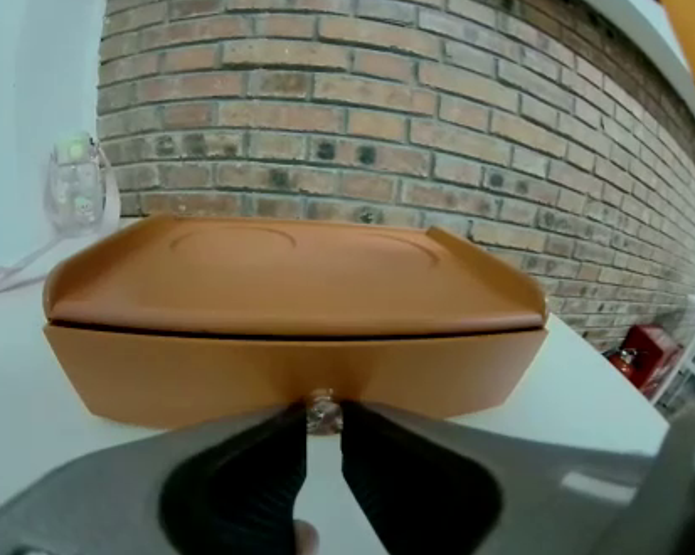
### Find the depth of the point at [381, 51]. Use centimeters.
Roughly 38.2 cm.

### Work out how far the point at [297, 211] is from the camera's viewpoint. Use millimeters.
Roughly 490 mm.

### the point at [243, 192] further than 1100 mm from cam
No.

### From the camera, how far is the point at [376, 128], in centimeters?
Roughly 44.2 cm.

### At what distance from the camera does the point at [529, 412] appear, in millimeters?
Roughly 142 mm.

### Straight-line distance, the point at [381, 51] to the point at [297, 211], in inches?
Roughly 13.8 in.

